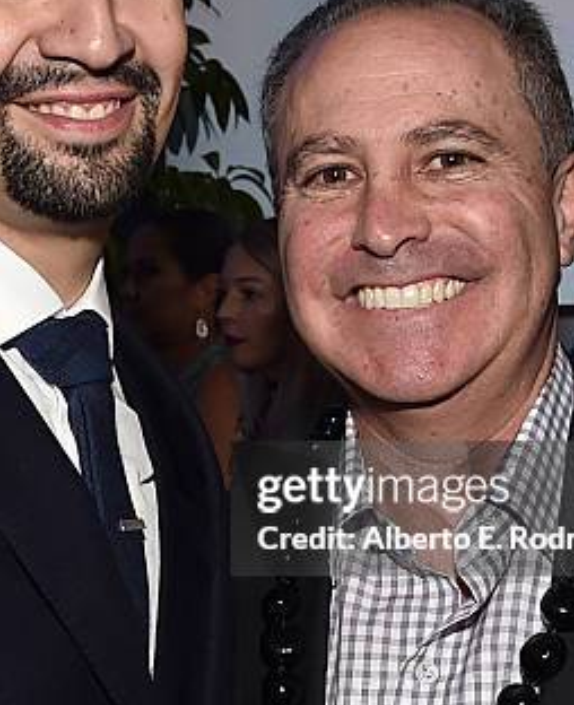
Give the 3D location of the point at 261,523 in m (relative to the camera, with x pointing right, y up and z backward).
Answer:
(-0.03, -0.19, -2.12)

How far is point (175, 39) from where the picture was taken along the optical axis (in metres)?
1.86

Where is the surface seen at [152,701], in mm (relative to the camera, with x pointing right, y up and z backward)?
(-116, -301, -1645)

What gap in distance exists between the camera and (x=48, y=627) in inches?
63.0

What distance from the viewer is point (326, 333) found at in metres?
2.01

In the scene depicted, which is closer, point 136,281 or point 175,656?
point 175,656

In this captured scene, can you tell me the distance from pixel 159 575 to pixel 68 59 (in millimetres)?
503

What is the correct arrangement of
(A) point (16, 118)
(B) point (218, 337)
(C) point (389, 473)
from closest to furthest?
(A) point (16, 118), (C) point (389, 473), (B) point (218, 337)

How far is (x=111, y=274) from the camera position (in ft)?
19.0

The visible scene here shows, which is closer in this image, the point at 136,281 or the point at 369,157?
the point at 369,157

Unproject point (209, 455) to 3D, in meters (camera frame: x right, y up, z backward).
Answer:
(-0.08, -0.11, -2.03)

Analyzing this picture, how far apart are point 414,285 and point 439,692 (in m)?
0.41

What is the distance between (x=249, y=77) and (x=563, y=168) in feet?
14.3

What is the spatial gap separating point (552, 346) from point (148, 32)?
58 cm

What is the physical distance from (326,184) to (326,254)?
0.08 metres

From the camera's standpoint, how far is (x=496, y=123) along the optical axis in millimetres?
1970

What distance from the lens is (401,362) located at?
77.4 inches

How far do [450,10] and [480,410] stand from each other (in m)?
0.43

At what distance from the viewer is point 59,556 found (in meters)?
1.62

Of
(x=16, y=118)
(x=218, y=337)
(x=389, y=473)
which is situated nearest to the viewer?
(x=16, y=118)

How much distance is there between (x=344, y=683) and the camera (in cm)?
196

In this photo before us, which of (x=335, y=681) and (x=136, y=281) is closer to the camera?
(x=335, y=681)

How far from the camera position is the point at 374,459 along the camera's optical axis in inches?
82.5
